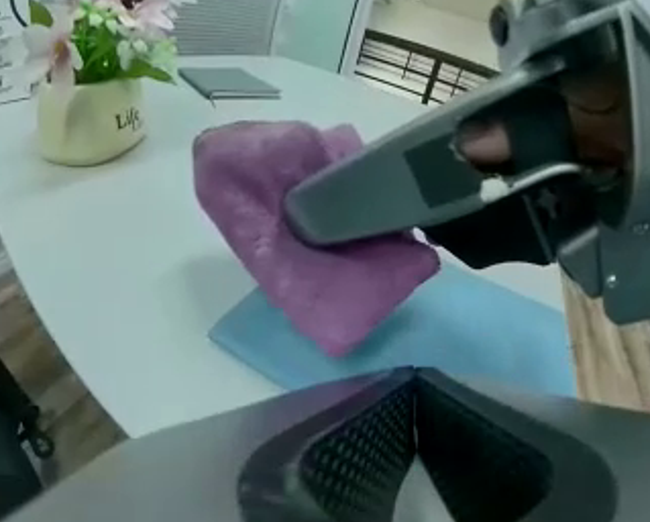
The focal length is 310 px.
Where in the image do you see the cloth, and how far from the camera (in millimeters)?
[251,186], 142 millimeters

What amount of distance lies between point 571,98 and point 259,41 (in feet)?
6.625

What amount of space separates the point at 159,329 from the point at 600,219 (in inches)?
8.75

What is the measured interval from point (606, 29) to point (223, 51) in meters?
1.860

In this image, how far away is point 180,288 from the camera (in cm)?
19.9

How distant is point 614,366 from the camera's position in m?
1.027

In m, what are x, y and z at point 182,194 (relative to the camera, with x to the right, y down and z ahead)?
(-0.131, -0.056, 0.277)

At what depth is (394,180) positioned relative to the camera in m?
0.104

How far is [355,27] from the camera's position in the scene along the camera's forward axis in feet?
7.152

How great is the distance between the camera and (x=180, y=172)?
307 mm

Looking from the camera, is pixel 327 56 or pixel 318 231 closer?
pixel 318 231

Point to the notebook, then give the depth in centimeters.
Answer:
(447, 337), 18.2 centimeters

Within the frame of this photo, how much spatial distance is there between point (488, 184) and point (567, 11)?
74 mm

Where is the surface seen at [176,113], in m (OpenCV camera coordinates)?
(-0.236, -0.213, 0.435)

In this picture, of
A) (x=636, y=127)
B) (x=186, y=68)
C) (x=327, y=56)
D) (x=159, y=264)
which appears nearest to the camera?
(x=636, y=127)

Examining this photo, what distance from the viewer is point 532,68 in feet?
0.235

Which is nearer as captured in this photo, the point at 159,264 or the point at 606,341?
the point at 159,264

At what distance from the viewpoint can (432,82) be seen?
2.349 metres

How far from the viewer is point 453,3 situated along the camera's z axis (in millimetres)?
2772
